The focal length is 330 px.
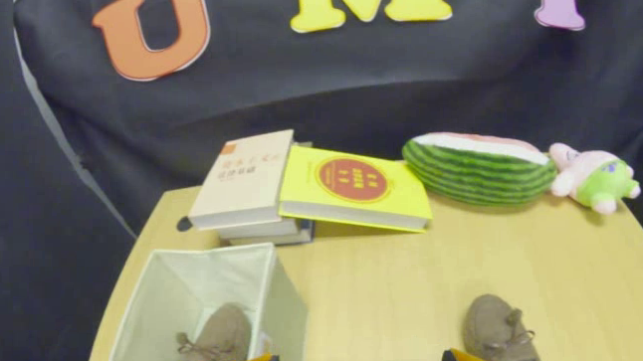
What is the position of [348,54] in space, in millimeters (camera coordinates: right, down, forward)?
(53, -336, 698)

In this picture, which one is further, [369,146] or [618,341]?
[369,146]

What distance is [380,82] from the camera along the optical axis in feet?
2.403

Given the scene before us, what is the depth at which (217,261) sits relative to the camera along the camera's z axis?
1.292ft

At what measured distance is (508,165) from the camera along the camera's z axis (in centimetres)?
49.4

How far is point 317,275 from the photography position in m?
0.508

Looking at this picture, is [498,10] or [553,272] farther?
[498,10]

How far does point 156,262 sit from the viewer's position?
393 mm

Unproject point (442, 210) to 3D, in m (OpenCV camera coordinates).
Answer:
(0.227, 0.060, 0.585)

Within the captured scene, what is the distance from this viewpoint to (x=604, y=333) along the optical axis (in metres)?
0.280

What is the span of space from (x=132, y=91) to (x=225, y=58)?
0.272 meters

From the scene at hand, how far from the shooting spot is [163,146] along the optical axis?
0.825 meters

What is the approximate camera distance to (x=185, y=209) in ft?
2.512

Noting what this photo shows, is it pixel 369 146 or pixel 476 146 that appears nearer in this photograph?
pixel 476 146

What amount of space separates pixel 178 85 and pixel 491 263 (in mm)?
808

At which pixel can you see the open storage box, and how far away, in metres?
[148, 306], 0.355 metres

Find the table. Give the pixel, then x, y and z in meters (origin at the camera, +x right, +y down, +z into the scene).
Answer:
(367, 306), at (0.066, 0.209, 0.437)

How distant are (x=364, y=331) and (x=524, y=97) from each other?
761 millimetres

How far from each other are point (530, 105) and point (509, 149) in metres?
0.367
